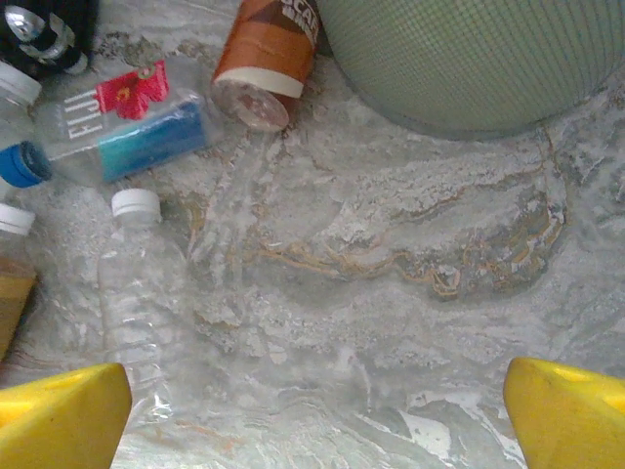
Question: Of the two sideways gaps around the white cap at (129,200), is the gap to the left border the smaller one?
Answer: yes

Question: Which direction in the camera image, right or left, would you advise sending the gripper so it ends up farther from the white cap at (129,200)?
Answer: right

